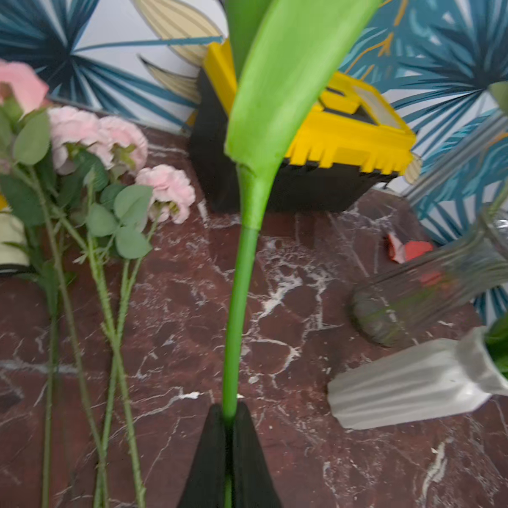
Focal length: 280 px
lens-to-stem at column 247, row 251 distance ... 76 millimeters
